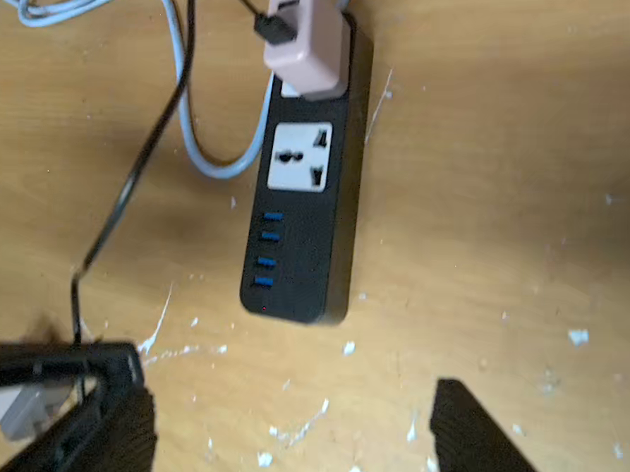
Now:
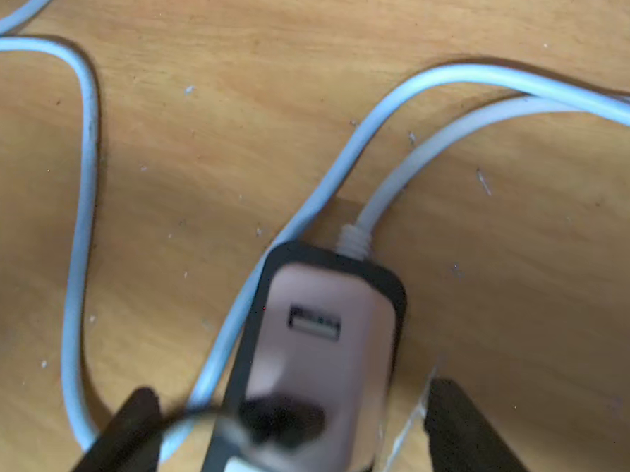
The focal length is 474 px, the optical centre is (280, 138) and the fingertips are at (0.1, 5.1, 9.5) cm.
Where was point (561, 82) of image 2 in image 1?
out of view
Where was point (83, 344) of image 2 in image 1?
[194, 130]
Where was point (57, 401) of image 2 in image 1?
[186, 160]
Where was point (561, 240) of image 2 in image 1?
out of view
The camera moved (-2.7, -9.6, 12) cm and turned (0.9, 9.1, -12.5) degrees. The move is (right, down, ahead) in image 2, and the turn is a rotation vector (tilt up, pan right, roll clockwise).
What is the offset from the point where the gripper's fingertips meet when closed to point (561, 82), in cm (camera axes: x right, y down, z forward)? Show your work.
In image 1: out of view, so can't triangulate
Depth by eye ≈ 18.4 cm
Right of the camera ≈ 10.9 cm
Down from the camera ≈ -2.0 cm
From the fingertips = (right, down, depth) - fingertips = (10.9, -2.0, 18.4) - (0.1, 5.1, 9.5) = (10.8, -7.1, 8.9) cm
Between the fingers? no
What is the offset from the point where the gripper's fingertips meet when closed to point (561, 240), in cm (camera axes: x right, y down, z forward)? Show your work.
In image 1: out of view, so can't triangulate
Depth by eye ≈ 16.8 cm
Right of the camera ≈ 10.0 cm
Down from the camera ≈ 3.4 cm
From the fingertips = (right, down, depth) - fingertips = (10.0, 3.4, 16.8) - (0.1, 5.1, 9.5) = (9.9, -1.7, 7.3) cm
Between the fingers? no
